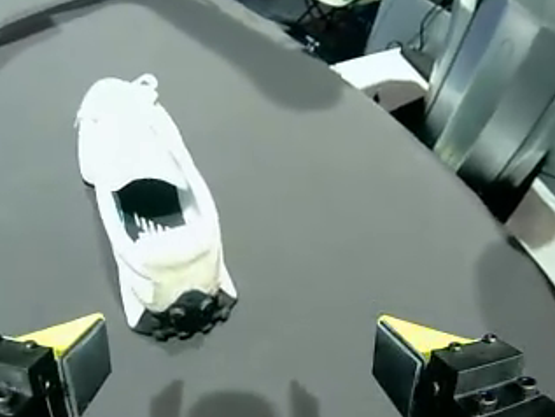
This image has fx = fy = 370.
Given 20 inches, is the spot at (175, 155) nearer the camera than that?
yes

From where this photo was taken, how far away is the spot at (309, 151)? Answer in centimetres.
43.2 centimetres

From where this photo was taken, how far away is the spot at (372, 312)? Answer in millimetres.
324 millimetres

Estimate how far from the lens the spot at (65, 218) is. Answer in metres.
0.322 metres

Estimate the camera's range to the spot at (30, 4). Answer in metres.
0.578 metres

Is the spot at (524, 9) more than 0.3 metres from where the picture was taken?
yes

